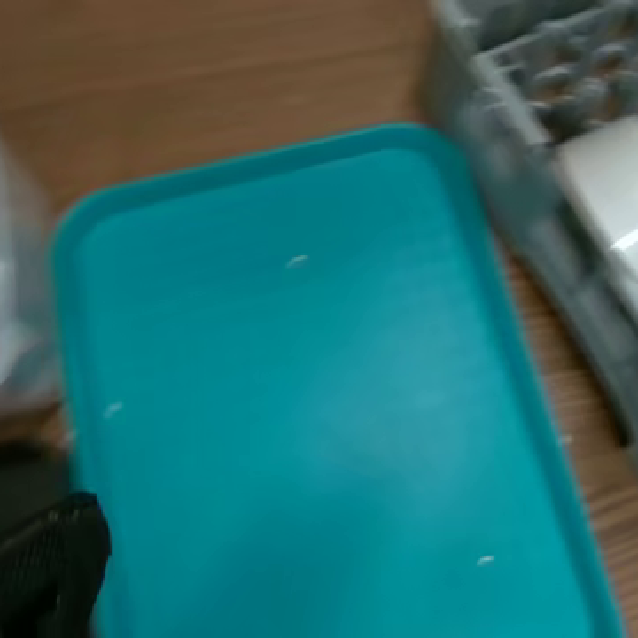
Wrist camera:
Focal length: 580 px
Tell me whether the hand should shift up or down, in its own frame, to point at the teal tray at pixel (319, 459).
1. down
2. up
1
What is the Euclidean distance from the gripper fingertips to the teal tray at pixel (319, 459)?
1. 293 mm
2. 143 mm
1
